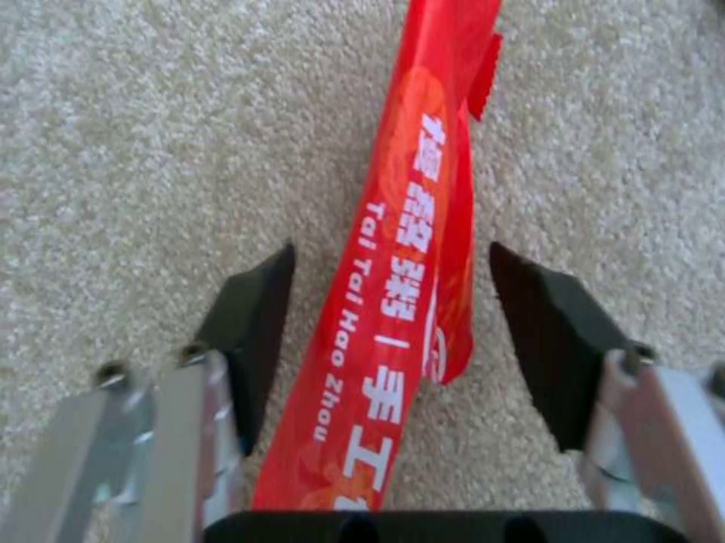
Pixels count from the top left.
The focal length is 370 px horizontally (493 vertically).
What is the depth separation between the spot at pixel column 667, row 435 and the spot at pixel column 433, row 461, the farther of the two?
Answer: 8.4 cm.
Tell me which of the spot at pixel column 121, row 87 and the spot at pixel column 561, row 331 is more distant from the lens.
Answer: The spot at pixel column 121, row 87.
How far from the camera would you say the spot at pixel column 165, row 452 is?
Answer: 6.1 cm.
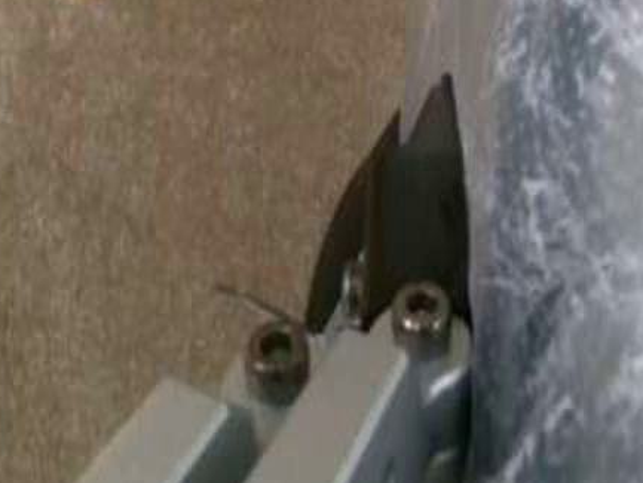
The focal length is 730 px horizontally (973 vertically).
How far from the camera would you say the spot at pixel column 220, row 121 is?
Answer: 41.8 cm.
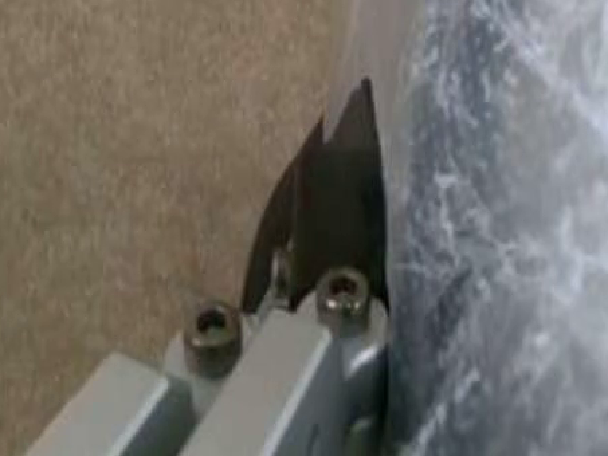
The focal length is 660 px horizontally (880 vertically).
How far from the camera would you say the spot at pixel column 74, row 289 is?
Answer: 39.7 cm.
